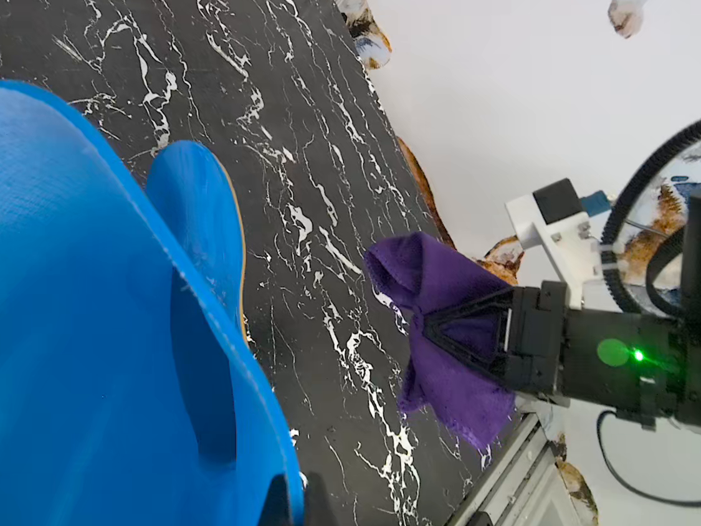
Report the depth value at the spot at (98, 106). Measure in cm. ~34.8 cm.
In terms of depth, which comes first from the camera: the spot at (692, 306) or the spot at (536, 209)? The spot at (692, 306).
Distance of the cloth at (445, 285) from the lens? Measure in cm. ~32.6 cm.
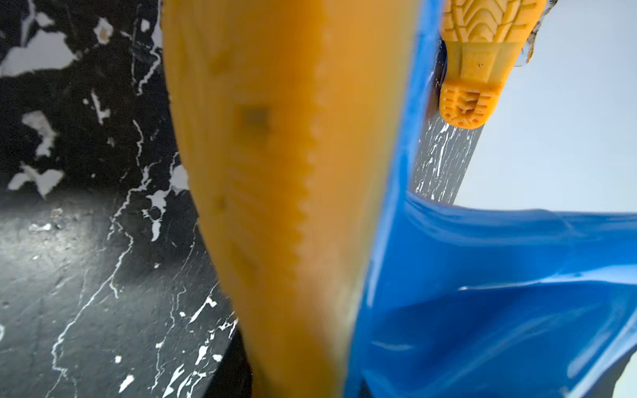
Report the depth value at the spot at (163, 375). Measure in cm. ~16.8 cm.
In terms of depth, which comes first from the camera: the spot at (596, 167) or the spot at (77, 216)? The spot at (77, 216).
Distance of the spot at (153, 16) from the lens? Measure in cm. ~9.9 cm.
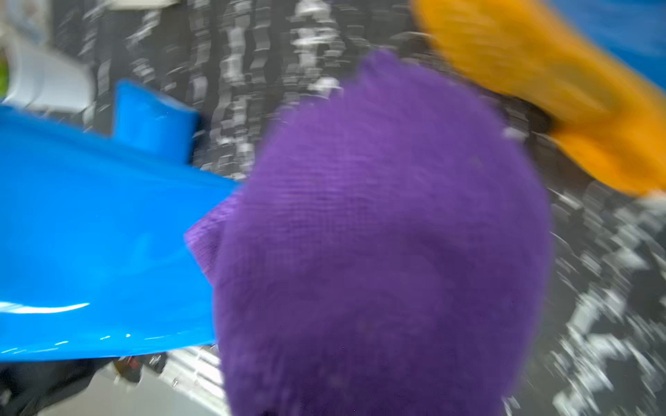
Report the depth value at the spot at (590, 187). Measure in cm. ~20.7 cm.
In terms of depth, which comes first from the camera: the spot at (161, 83) or the spot at (349, 63)? The spot at (349, 63).
Distance of the spot at (560, 331) from the lens? Measure in cm. ~22.5 cm.
